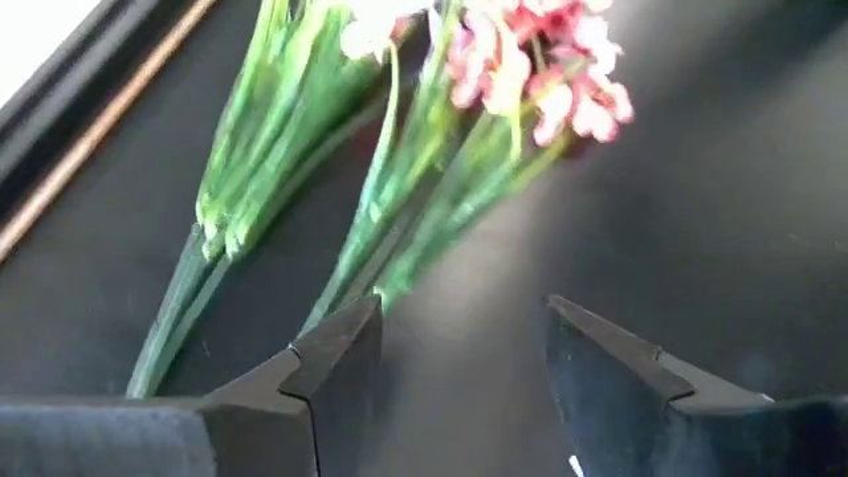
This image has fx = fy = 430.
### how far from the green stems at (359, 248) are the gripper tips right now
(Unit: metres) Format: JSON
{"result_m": 0.087}

